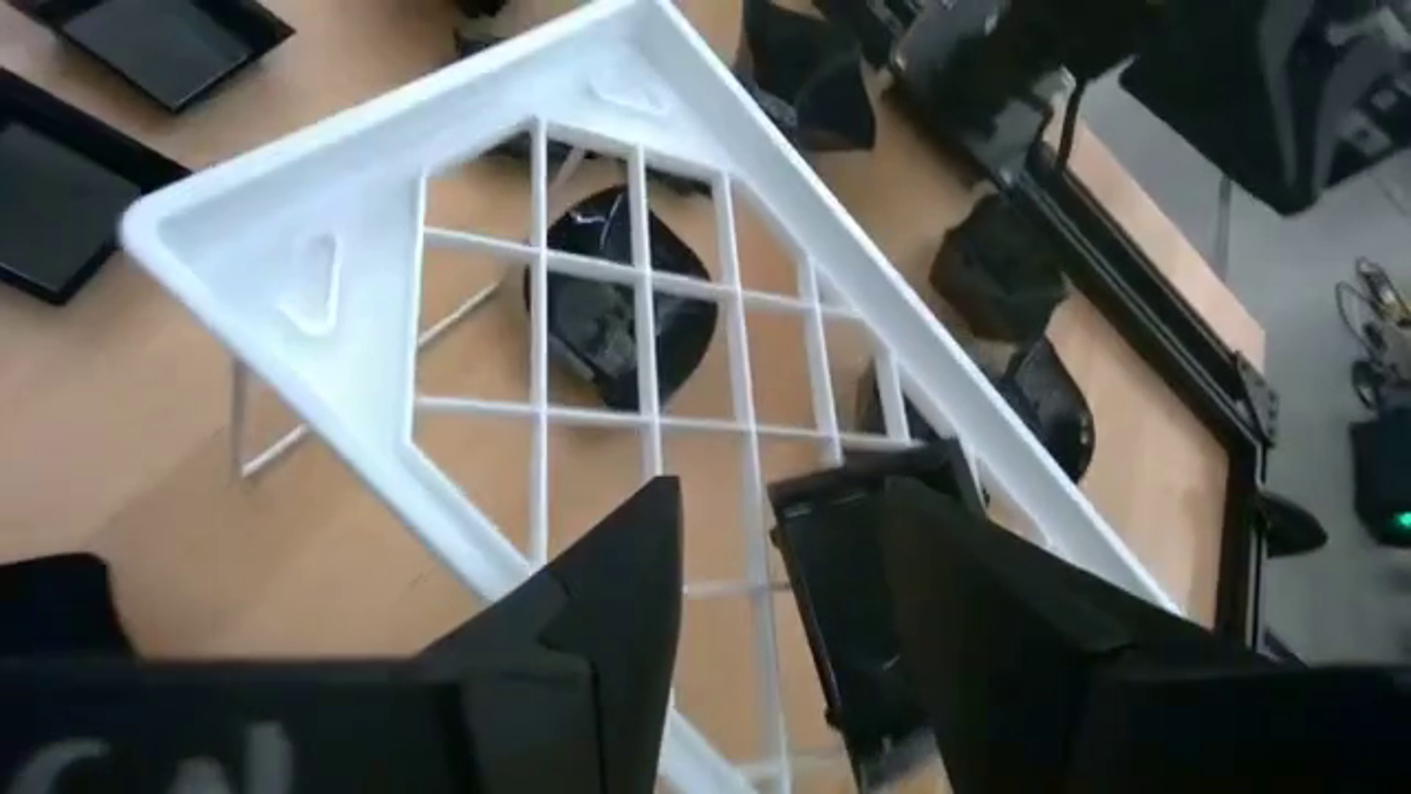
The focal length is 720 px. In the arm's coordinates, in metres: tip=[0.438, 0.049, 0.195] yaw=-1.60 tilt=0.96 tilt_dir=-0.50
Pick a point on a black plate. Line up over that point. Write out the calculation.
Black plate: pixel (179, 45)
Where the gripper would land: (441, 645)
Offset right in the image ≈ -0.133 m
Offset up in the image ≈ 0.198 m
Image right, in the arm's axes = (cos(yaw), sin(yaw)) = (cos(-1.60), sin(-1.60)) = (-0.029, -1.000)
Image up, in the arm's axes = (-sin(yaw), cos(yaw)) = (1.000, -0.029)
Move = offset right × image right + offset up × image up = -0.133 × (-0.029, -1.000) + 0.198 × (1.000, -0.029) = (0.202, 0.127) m
Target = tip + move = (0.438, 0.049) + (0.202, 0.127) = (0.640, 0.176) m
Length of the move = √(0.202² + 0.127²) = 0.239 m
Lined up before the move (within 0.02 m)? 0.239 ≥ 0.02, so no
